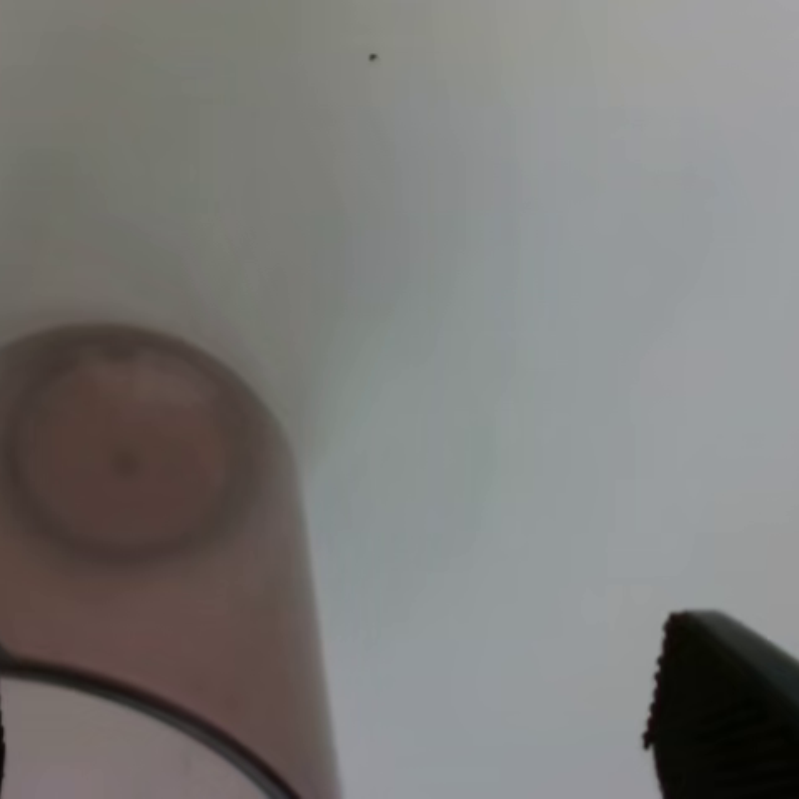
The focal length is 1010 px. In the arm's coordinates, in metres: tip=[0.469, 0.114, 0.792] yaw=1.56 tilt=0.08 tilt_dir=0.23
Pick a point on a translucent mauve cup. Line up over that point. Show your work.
Translucent mauve cup: at (124, 501)
Going straight down, the gripper lands at: (305, 399)
Error right in the picture ≈ -0.034 m
Error up in the picture ≈ -0.018 m
Picture right, in the arm's axes = (cos(yaw), sin(yaw)) = (cos(1.56), sin(1.56)) = (0.011, 1.000)
Picture up, in the arm's axes = (-sin(yaw), cos(yaw)) = (-1.000, 0.011)
Move = error right × picture right + error up × picture up = -0.034 × (0.011, 1.000) + (-0.018) × (-1.000, 0.011) = (0.018, -0.034) m
Target = tip + move = (0.469, 0.114) + (0.018, -0.034) = (0.487, 0.080) m
Length of the move = √(0.018² + (-0.034)²) = 0.038 m
Lined up before moving (within 0.02 m)? 0.038 ≥ 0.02, so no
